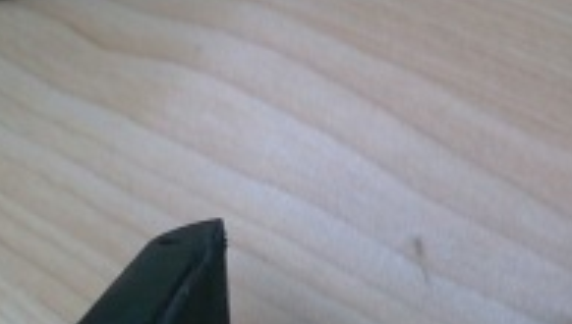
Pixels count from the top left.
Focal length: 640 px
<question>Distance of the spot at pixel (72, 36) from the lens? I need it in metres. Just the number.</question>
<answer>0.172</answer>
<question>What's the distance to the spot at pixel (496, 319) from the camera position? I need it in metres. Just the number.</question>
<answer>0.109</answer>
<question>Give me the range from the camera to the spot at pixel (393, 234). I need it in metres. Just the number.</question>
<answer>0.123</answer>
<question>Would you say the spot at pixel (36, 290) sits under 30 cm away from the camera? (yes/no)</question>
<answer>Yes.</answer>
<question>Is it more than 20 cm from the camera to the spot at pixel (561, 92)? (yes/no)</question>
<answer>No.</answer>
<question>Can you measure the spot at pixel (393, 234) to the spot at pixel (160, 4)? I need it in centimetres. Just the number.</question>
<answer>9.2</answer>
